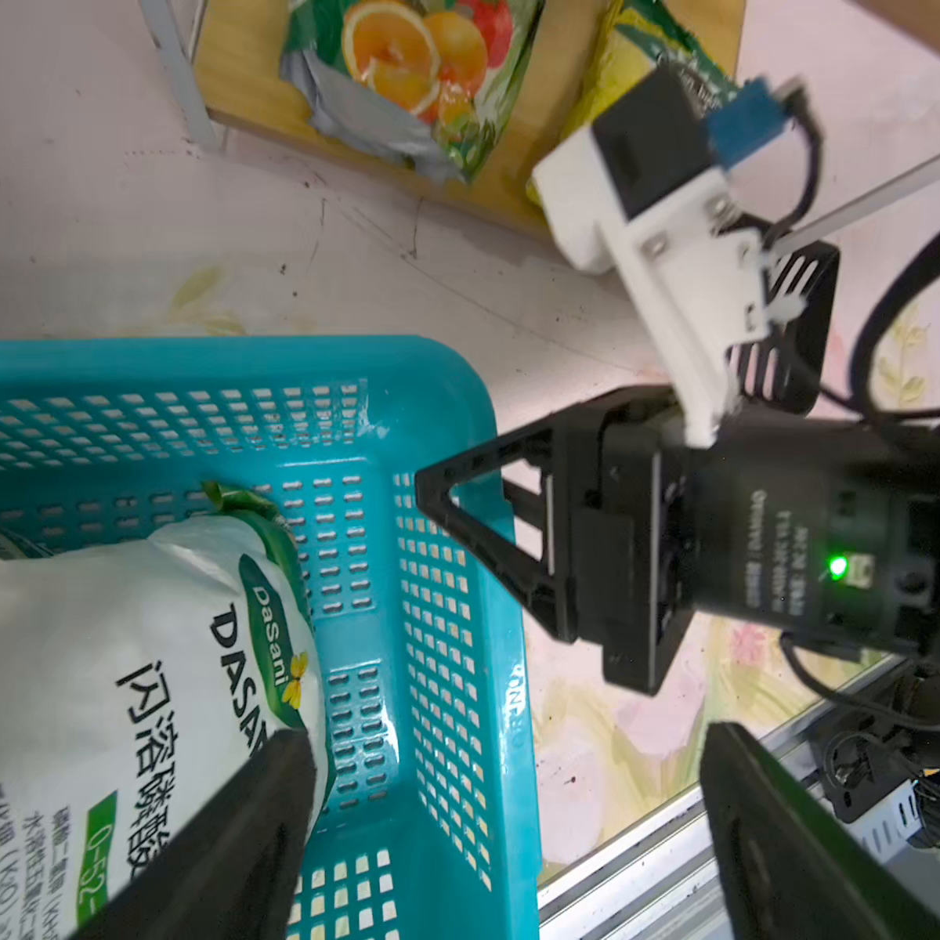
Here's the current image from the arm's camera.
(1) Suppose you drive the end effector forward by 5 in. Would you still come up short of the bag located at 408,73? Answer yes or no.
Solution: Yes.
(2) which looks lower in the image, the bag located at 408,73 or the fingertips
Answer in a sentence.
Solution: In the image, the fingertips appear lower than the bag located at 408,73.
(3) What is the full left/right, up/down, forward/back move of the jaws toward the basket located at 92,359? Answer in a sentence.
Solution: To land the fingertips on the basket located at 92,359, translate the gripper 5.3 in to the left, 1.5 in up and 4.1 in forward.
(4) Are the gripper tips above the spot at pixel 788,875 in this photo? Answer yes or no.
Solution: Yes.
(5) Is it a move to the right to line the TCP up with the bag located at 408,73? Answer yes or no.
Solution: No.
